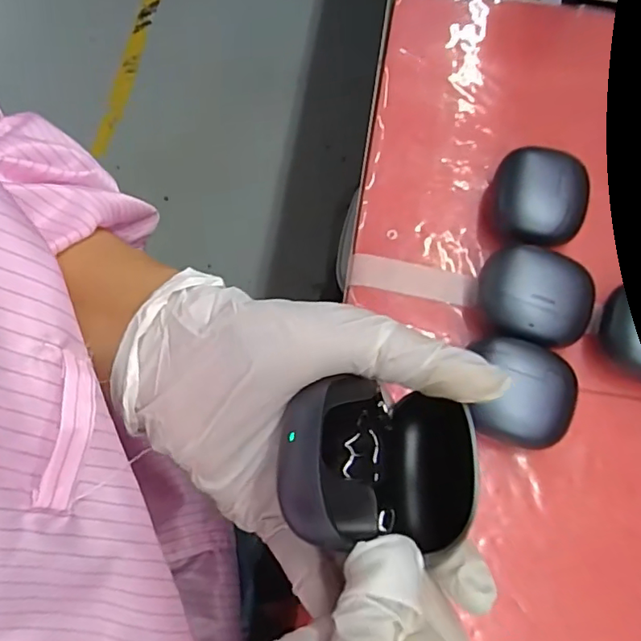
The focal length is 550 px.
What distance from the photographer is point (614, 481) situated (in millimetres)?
270

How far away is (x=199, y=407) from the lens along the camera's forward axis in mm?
185

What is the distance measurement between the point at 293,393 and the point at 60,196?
0.425 ft

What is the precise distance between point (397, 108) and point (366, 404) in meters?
0.242

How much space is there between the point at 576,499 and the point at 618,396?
0.194 ft

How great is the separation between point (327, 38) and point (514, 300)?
1.561m

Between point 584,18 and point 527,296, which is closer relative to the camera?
point 527,296

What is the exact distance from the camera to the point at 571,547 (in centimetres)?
26.0

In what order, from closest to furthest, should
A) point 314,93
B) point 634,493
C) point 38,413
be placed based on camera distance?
point 38,413, point 634,493, point 314,93

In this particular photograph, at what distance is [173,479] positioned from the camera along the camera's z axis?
295 millimetres

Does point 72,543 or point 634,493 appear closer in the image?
point 72,543

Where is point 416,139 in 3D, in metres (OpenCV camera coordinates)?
(0.060, -0.113, 0.343)

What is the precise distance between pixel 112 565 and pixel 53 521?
0.024 metres

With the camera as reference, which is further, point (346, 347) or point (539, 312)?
point (539, 312)

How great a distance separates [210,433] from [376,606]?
77 millimetres

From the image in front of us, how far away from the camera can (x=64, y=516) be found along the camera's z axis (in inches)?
6.20

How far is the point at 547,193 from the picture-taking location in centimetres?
29.4

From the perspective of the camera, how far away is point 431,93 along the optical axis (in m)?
0.352

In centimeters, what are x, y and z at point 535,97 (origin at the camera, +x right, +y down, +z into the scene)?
(16.9, -17.6, 43.1)

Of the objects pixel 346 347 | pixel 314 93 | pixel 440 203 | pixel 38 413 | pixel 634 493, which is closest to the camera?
pixel 38 413

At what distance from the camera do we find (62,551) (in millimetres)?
156

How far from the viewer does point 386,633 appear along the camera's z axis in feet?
0.471

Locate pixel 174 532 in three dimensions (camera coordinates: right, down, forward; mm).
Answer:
(-75, 108, 280)
